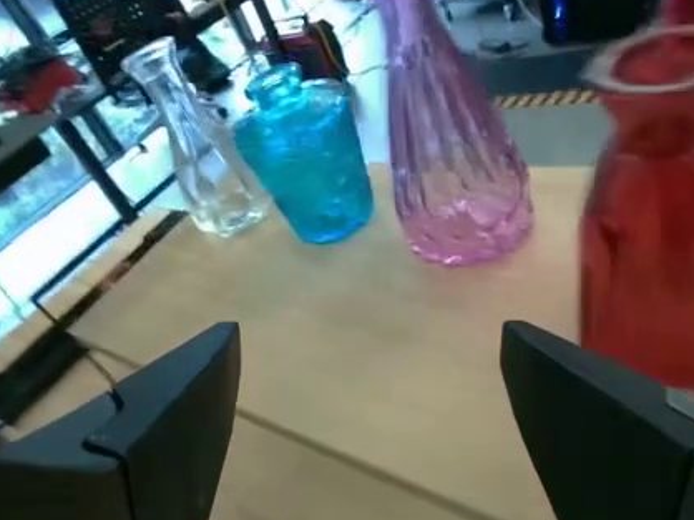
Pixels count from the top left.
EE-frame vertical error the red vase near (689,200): Up by 17 millimeters
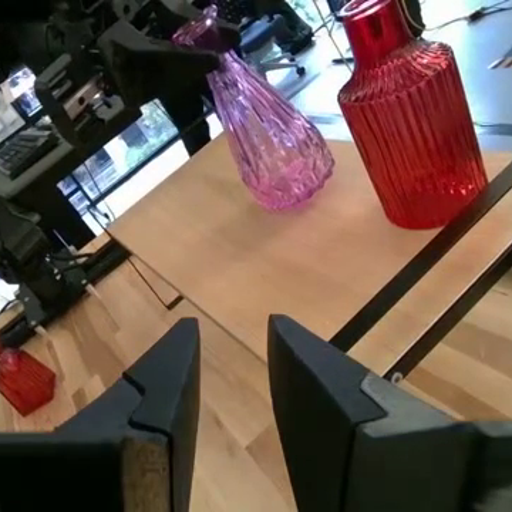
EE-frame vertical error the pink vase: Up by 20 millimeters
